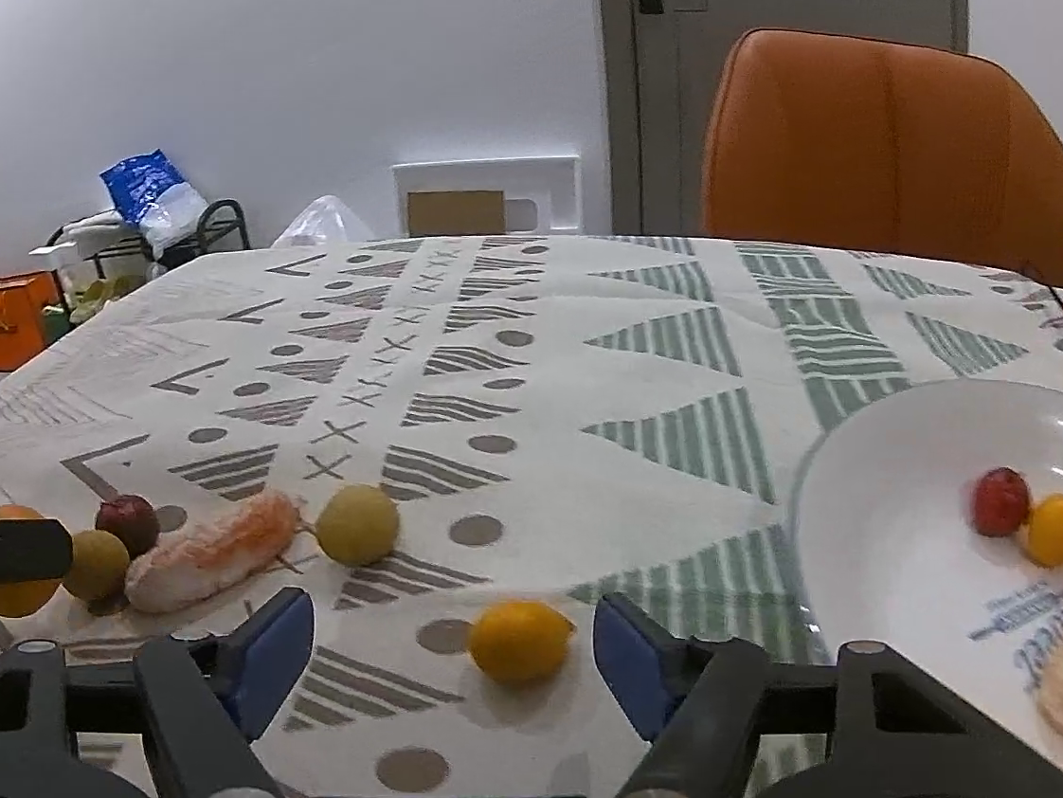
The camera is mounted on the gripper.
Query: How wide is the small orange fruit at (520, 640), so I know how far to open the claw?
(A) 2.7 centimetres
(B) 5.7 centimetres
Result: A
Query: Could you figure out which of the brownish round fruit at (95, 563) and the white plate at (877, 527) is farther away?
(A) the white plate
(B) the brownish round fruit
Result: B
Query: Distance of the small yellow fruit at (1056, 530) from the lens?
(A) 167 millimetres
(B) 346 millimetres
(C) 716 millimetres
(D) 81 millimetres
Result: A
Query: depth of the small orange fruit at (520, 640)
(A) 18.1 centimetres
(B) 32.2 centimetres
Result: A
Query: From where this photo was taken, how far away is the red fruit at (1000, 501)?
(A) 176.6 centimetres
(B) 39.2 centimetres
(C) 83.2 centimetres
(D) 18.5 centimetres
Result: D
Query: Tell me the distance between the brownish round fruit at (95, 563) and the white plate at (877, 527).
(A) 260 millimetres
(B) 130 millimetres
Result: A
